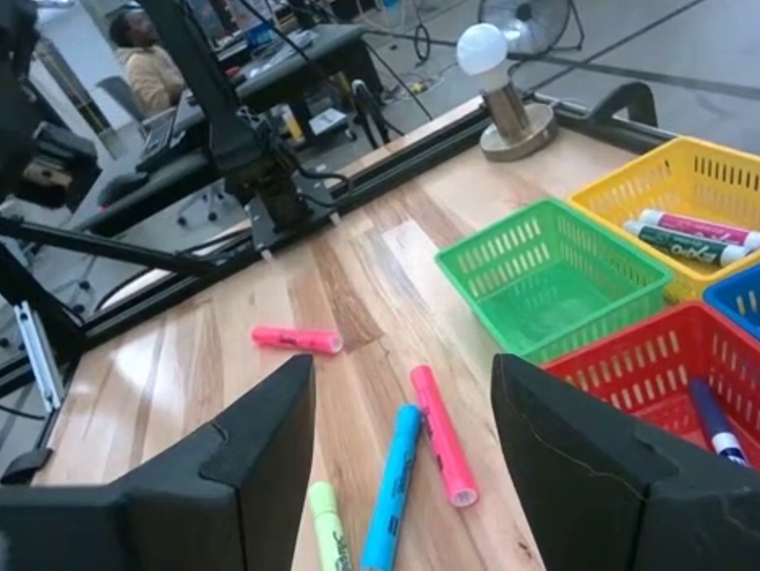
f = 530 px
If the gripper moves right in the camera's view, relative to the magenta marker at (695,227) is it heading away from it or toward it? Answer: toward it
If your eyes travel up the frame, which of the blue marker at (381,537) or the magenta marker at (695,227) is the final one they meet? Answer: the magenta marker
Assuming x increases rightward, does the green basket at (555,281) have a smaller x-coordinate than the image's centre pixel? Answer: no
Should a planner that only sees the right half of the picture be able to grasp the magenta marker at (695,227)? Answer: yes
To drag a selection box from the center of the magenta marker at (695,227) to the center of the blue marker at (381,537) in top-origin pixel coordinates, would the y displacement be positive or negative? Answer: positive
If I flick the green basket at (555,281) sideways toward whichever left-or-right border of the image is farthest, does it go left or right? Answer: left
